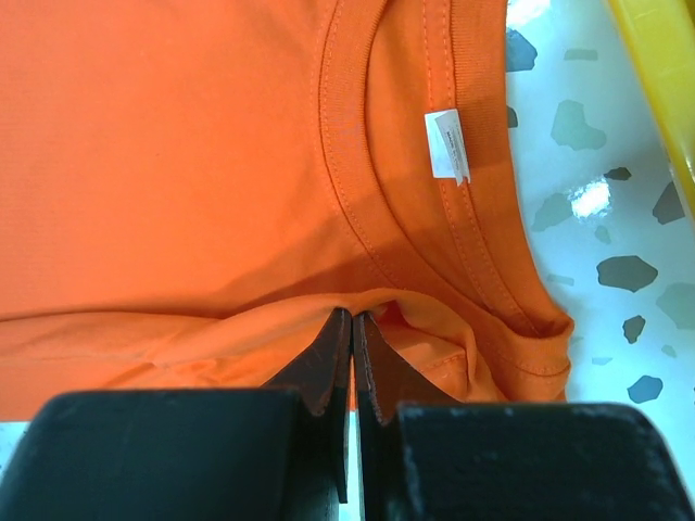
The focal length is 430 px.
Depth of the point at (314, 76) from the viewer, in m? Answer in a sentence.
Measured from the camera, the point at (314, 76) is 0.178m away.

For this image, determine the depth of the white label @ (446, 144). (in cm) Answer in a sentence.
Seen from the camera, the white label @ (446, 144) lies at a depth of 16.2cm.

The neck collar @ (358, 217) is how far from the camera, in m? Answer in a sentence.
The camera is separated from the neck collar @ (358, 217) by 0.198m.

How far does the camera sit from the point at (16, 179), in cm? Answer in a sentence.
In camera coordinates, the point at (16, 179) has a depth of 26.5cm.

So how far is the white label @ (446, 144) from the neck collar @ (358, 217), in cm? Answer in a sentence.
Measured in 3D, the distance from the white label @ (446, 144) to the neck collar @ (358, 217) is 5.4cm.

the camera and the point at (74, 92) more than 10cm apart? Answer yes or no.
yes

